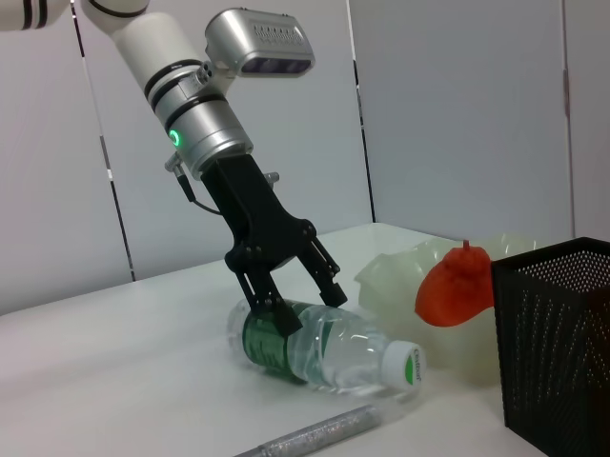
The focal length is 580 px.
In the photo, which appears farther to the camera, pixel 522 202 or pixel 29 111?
pixel 29 111

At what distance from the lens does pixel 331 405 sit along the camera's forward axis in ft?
1.402

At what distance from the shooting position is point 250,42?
40.6 centimetres

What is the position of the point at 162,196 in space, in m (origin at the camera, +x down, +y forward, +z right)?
(-0.050, 0.867, -0.223)

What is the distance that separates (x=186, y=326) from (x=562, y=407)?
1.375 feet

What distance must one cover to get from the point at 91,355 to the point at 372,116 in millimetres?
563

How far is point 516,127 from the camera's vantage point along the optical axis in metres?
0.668

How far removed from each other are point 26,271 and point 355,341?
58.2 centimetres

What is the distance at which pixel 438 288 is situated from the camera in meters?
0.492

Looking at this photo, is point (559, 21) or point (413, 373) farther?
point (559, 21)

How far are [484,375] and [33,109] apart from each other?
0.671 m

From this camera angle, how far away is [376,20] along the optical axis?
2.826 ft

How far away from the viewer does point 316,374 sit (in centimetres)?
42.9

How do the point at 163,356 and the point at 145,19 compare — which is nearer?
the point at 145,19

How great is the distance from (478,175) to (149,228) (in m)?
0.479

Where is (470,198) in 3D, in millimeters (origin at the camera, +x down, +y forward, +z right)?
(-42, 766, 210)

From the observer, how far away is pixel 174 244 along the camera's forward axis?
886 millimetres

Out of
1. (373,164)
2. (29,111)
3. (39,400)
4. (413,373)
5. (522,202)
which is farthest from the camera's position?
(373,164)

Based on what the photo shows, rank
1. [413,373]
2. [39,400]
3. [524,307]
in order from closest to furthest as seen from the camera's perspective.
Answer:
[524,307] → [413,373] → [39,400]

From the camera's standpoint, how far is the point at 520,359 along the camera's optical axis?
0.337m

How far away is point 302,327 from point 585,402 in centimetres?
20.7

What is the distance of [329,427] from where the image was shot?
14.92 inches

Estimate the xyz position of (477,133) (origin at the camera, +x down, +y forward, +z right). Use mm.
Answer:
(-120, 726, 208)
